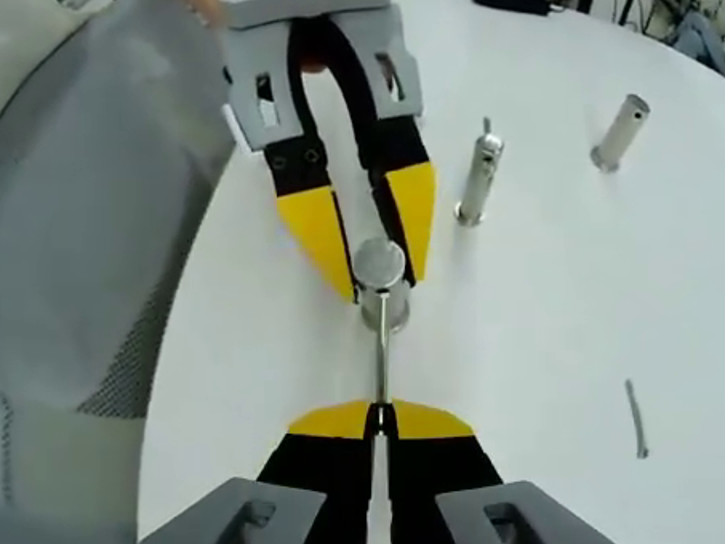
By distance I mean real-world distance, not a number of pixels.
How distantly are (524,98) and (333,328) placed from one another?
9.53 inches

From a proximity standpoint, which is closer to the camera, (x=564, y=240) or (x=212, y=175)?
(x=564, y=240)

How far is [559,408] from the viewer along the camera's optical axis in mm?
148

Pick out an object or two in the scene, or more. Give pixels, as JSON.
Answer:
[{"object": "slim silver cotter pin", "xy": [381, 344]}]

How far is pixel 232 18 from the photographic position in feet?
0.336

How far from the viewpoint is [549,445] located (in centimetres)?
14.1

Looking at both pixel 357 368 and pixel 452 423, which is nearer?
pixel 452 423

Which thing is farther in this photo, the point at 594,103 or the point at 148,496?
the point at 594,103

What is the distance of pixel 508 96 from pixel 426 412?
0.259 m

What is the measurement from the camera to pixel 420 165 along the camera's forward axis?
0.420 ft

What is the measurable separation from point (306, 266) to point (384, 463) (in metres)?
0.117

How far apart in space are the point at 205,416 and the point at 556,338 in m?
0.201

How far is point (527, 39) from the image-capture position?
0.281 meters

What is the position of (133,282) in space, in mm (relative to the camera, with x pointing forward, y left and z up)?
(236, 190, -11)

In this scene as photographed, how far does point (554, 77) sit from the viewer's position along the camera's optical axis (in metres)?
0.250

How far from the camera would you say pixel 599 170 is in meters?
0.203

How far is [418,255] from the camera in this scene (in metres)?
0.132

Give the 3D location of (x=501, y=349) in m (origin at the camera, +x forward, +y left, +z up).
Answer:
(0.166, -0.073, -0.042)
